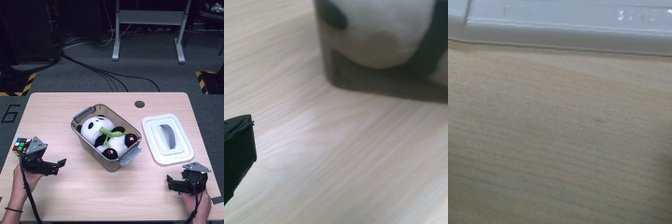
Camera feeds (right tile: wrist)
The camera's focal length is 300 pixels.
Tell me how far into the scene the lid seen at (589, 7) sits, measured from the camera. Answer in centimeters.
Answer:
roughly 11.9 centimeters
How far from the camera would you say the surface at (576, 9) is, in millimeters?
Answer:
roughly 118 millimeters
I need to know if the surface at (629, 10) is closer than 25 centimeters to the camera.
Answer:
yes
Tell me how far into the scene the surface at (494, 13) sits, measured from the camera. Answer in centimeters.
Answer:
roughly 11.3 centimeters
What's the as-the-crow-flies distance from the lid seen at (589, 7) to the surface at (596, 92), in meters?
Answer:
roughly 0.034 meters
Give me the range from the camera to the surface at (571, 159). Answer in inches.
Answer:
roughly 4.1 inches
